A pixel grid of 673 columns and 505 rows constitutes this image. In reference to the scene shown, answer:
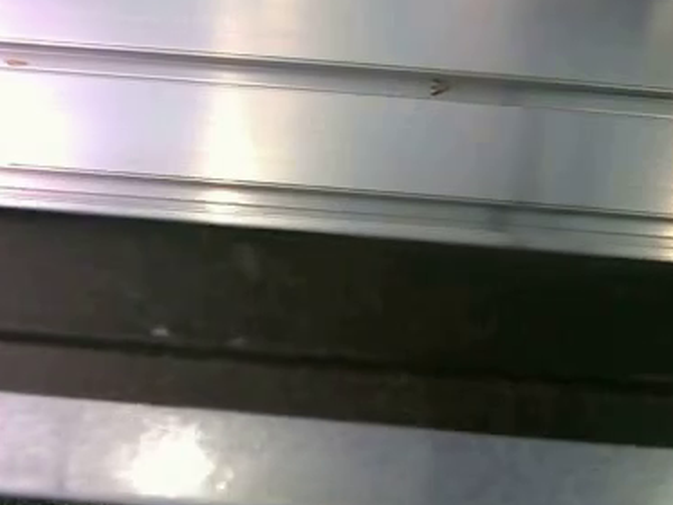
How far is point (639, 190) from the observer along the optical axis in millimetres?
220

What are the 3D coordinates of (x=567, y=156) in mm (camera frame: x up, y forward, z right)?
(31, 224, 74)

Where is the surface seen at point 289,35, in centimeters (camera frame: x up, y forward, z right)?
(6.8, 23.3, -1.4)

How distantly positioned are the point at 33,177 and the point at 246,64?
0.076 m

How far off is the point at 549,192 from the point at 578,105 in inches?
1.17

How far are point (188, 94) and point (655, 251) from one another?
15.6 cm

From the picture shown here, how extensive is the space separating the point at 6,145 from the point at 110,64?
1.64 inches

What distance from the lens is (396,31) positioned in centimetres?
23.0

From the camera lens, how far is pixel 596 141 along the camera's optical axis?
0.224 metres

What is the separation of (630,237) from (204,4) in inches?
6.04

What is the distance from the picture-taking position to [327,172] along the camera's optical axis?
9.05 inches

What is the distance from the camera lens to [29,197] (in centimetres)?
23.4

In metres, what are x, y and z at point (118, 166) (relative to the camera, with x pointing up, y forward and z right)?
(0.027, 0.235, -0.068)

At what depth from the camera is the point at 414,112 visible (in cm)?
23.0

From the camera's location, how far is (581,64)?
22.4cm

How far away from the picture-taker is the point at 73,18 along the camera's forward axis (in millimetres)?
238

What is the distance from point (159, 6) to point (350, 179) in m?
0.082

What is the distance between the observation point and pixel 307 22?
0.232 meters
